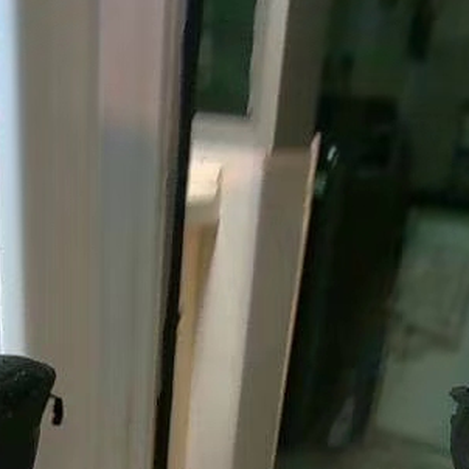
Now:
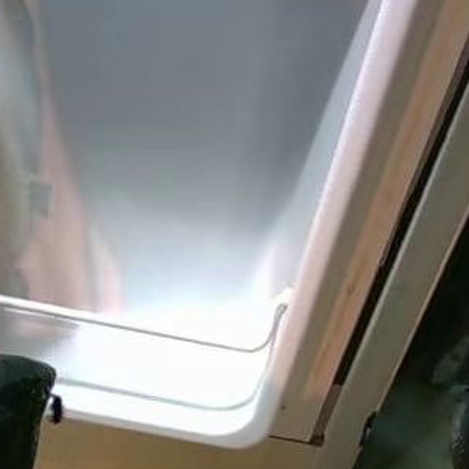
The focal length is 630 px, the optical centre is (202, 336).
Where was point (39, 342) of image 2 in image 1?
out of view
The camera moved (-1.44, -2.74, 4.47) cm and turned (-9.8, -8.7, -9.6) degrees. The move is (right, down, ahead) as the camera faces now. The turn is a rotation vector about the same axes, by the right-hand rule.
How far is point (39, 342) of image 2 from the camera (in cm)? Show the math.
In image 1: out of view, so can't triangulate
Depth ≈ 30.1 cm
